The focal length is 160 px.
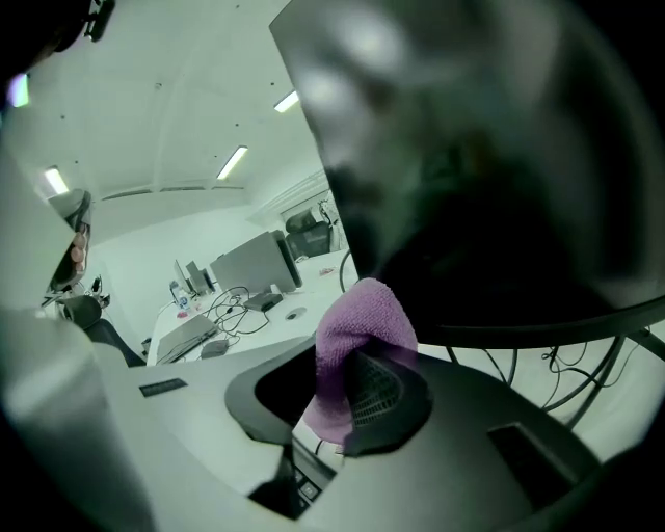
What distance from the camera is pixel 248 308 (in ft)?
1.994

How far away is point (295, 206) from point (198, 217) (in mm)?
2837

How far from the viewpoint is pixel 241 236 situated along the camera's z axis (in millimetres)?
4545

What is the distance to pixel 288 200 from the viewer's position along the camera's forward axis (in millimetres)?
4156

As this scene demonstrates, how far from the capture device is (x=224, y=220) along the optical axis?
13.698 feet

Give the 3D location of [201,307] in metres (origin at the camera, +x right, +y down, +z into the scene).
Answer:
(-0.955, 0.334, 0.929)

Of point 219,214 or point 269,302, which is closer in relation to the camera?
point 269,302

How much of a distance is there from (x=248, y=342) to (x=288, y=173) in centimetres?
439.7

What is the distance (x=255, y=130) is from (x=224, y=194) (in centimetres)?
261.3

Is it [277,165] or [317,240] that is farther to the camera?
[277,165]

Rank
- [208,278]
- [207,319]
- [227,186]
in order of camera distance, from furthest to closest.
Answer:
[227,186] > [208,278] > [207,319]

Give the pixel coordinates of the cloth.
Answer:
(366,311)

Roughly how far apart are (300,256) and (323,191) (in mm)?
3045

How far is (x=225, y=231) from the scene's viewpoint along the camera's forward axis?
13.623ft

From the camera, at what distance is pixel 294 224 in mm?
1386

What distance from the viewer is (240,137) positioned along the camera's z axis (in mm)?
2601

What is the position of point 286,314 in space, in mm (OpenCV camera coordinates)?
(-144, 168, 473)

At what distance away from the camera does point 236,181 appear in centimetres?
444.7
